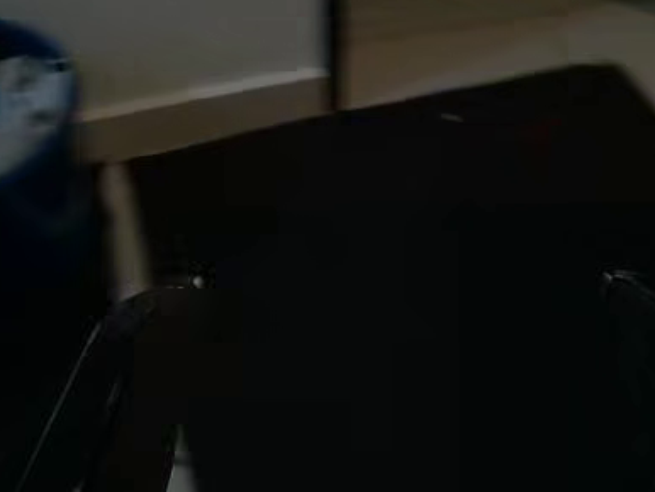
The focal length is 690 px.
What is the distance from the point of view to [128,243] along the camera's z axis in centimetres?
95.0

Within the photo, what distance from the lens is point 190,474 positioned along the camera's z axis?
2.559ft

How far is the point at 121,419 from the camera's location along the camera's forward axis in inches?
3.15

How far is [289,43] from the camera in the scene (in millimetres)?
997

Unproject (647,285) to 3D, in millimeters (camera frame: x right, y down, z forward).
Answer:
(47, 6, 100)

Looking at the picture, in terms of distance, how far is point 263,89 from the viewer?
1027 mm

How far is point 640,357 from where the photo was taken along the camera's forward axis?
99 millimetres

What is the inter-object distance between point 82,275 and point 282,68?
41.2 centimetres

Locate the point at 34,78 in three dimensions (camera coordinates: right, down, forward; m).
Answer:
(-0.328, -0.188, 0.772)

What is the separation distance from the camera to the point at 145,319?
0.094 m

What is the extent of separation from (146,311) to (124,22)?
2.882 feet

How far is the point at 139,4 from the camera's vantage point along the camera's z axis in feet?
2.892

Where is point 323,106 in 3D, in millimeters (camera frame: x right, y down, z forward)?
(-7, -223, 1086)

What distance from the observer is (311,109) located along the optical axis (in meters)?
1.082

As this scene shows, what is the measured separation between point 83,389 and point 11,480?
1.4cm
